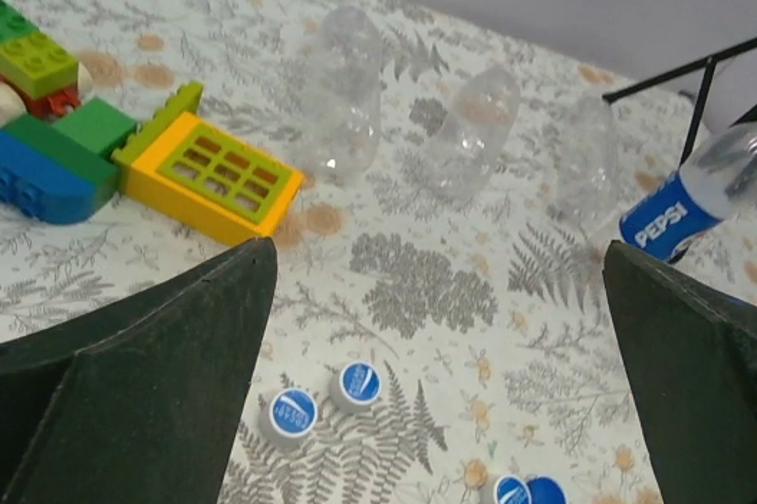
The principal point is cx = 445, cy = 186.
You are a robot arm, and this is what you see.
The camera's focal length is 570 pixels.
How far and in which direction is the bottle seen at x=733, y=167 from the gripper's fingertips? Give it as x, y, z in centimeters using camera axes x right, y up, z backward.
(22.6, 3.3, -28.9)
